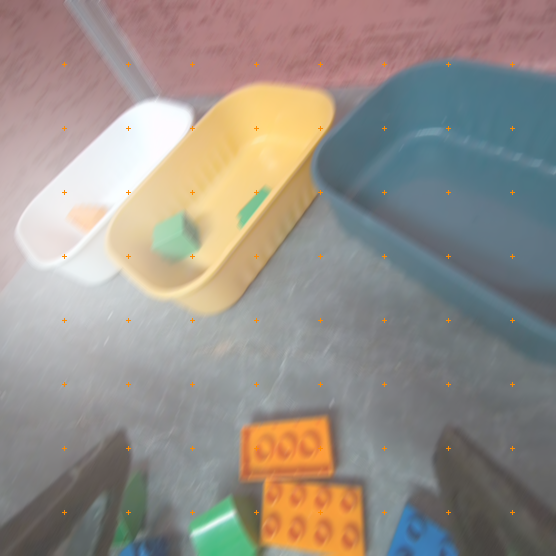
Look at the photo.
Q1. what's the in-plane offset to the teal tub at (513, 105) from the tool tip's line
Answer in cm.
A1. 18.9 to the right and 8.5 up

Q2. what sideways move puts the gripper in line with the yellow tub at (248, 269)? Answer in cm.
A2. 2.4 to the left

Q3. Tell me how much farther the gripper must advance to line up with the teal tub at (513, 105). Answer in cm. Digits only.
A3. 21.1

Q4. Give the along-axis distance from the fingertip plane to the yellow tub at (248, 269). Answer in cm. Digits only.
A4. 19.0

